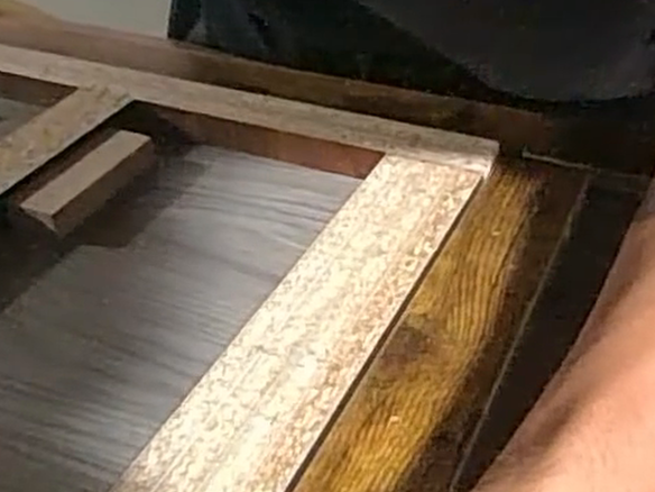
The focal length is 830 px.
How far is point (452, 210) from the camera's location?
378mm

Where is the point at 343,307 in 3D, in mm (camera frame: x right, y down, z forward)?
(6, 24, 327)

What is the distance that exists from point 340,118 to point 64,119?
15.2 cm

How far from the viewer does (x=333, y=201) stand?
0.410 m

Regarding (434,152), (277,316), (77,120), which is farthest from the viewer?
(77,120)

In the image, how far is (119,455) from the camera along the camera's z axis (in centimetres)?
29.7

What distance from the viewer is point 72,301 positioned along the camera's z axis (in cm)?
37.2

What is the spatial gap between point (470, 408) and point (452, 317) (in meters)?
0.047

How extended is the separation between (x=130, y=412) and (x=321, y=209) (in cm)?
14.4

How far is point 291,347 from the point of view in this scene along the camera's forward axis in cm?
31.0

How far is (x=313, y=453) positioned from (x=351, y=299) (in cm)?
7.5

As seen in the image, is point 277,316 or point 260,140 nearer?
point 277,316

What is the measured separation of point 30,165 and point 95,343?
12.7cm

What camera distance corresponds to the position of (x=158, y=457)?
0.271 m

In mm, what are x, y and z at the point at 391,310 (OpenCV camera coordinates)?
(25, 25, 326)

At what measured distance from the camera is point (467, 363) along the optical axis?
309mm

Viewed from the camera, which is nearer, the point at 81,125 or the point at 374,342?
the point at 374,342

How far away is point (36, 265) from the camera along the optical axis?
38.7 centimetres

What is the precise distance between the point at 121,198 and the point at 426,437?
0.720 ft

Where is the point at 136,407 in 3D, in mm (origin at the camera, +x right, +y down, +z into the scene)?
(-72, 61, 315)

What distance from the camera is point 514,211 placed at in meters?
0.383

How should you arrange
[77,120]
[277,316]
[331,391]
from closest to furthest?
[331,391]
[277,316]
[77,120]

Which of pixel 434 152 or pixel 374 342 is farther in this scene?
pixel 434 152
